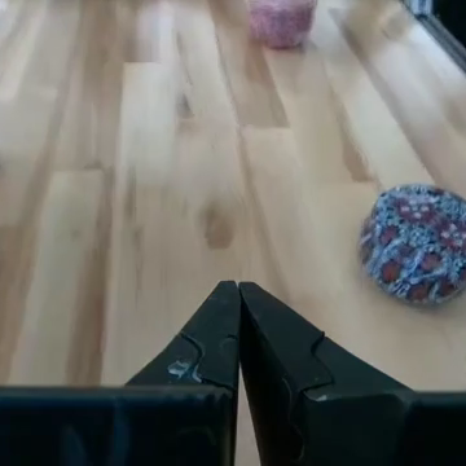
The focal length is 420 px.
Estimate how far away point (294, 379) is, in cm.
6.1
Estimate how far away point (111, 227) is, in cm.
25.8
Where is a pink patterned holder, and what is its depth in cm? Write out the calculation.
Position in the image: (281, 18)
Edges: (250, 23), (311, 23)
Apparent size = 311 − 250 = 61 px
True size ≈ 5.8 cm
Distance = focal length × true size / apparent size = 420 × 5.8 / 61 = 39.9 cm
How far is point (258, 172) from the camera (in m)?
0.293
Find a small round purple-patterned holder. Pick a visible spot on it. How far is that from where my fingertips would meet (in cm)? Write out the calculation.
Where the fingertips would meet: at (238, 311), depth ≈ 11.0 cm
Small round purple-patterned holder: at (427, 234), depth ≈ 20.8 cm
Ahead = object depth − fingertip depth = 20.8 − 11.0 = 9.8 cm
Right of the fingertips ≈ 10.4 cm
Down from the fingertips ≈ -2.1 cm
Total distance = √(ahead² + right² + down²) = √(9.8² + 10.4² + (-2.1)²) = 14.4 cm
